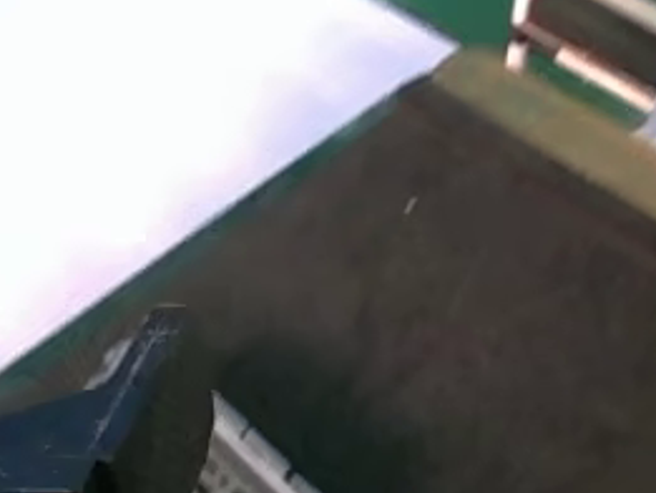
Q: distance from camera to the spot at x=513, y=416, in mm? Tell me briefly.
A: Roughly 468 mm.
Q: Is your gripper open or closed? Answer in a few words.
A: It looks open.
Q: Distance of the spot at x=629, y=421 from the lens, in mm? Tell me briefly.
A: Approximately 466 mm.
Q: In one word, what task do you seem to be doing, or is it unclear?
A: Unclear
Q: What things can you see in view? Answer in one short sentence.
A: I can see a dark brown surface with a tan edge, a bright white area, a dark blue piece and a grey ridged piece at the bottom edge, and part of a dark and pale object in the top right corner.
